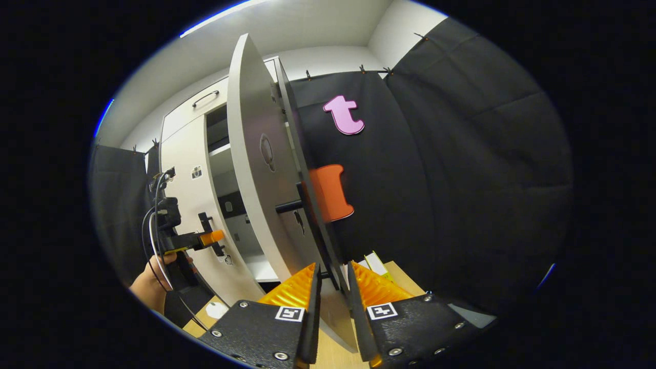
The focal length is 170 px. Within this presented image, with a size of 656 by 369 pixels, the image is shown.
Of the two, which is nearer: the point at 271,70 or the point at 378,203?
the point at 271,70

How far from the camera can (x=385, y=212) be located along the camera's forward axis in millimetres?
719

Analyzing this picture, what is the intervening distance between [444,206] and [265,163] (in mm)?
861

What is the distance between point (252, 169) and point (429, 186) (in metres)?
0.862

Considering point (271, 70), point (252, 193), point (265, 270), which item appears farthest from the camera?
point (265, 270)

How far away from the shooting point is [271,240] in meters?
0.117

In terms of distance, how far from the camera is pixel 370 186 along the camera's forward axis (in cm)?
72.2

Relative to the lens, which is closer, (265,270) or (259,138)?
(259,138)

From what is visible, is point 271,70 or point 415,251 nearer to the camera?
point 271,70

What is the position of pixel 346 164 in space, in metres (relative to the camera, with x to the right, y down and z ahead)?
(0.078, -0.124, 0.723)

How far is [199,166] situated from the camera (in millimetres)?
312

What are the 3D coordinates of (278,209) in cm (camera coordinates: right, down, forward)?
(-4.8, 2.2, 14.6)

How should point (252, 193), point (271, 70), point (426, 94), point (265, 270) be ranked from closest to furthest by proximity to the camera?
point (252, 193), point (271, 70), point (265, 270), point (426, 94)

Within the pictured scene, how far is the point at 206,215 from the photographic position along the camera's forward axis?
0.311m

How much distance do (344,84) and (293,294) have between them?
102.5cm

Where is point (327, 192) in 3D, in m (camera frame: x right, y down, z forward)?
(-0.007, 0.019, 0.697)

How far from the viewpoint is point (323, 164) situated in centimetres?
72.0

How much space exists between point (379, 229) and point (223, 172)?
0.779 m

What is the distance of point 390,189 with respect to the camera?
28.53 inches

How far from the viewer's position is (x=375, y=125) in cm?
73.3

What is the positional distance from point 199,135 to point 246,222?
0.502 metres

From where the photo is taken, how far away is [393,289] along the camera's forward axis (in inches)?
3.22

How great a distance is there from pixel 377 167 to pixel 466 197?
0.490 m
